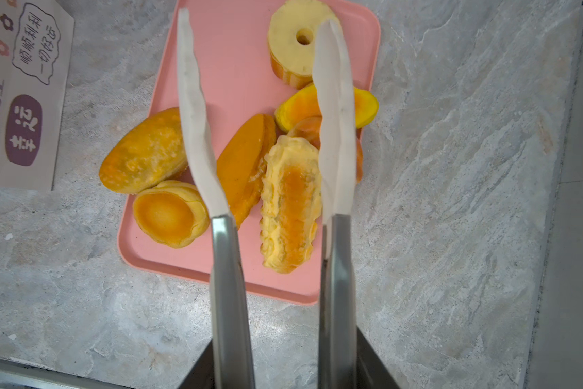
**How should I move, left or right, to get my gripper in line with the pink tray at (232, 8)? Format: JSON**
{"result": "left"}

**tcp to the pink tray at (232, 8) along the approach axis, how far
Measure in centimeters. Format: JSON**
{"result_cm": 32.3}

